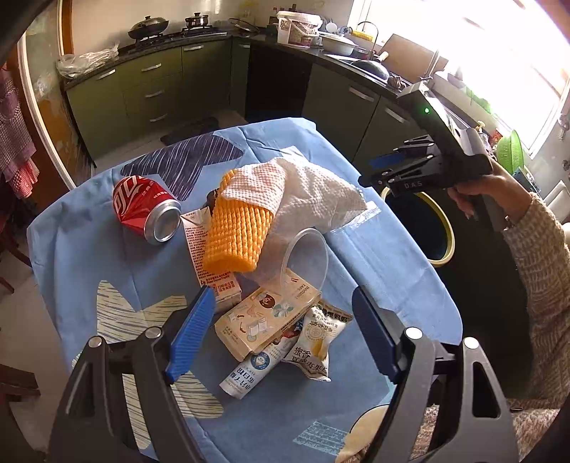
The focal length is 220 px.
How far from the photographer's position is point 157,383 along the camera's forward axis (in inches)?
1.80

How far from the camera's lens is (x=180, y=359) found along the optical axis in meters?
0.065

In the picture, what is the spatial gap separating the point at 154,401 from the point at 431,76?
135.9cm

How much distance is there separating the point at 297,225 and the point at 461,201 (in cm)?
21.3

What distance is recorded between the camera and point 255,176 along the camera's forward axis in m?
0.247

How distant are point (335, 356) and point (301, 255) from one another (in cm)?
13.7

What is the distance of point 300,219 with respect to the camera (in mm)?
243

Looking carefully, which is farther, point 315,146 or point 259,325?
point 315,146

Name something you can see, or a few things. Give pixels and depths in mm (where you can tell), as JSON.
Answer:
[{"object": "bench", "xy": [392, 249], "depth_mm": 320}, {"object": "orange foam net", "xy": [235, 235]}, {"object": "paper towel", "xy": [314, 189], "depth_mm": 246}, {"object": "red can", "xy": [143, 210], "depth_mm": 244}]

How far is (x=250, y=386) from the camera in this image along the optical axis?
180 millimetres

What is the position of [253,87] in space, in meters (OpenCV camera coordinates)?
(-0.207, -1.015, 1.268)

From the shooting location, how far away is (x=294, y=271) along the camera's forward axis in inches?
11.01

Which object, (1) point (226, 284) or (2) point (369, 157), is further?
(2) point (369, 157)

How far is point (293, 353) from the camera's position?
202 millimetres

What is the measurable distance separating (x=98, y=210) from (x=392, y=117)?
3.023 feet

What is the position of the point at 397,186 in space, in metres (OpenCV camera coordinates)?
(0.126, -0.052, 0.215)

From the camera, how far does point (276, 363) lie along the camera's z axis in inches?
7.92
